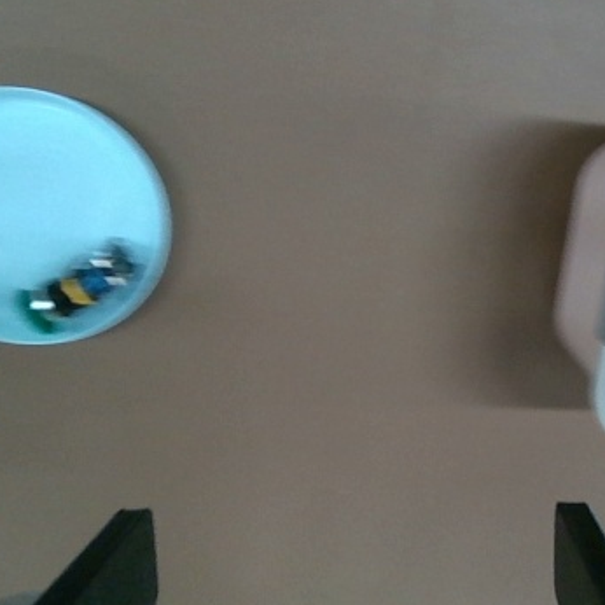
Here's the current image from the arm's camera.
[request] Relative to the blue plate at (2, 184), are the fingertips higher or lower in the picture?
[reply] lower
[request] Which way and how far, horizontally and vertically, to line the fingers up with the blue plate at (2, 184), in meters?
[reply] left by 0.277 meters; up by 0.090 meters
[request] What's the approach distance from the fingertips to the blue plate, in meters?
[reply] 0.326 meters
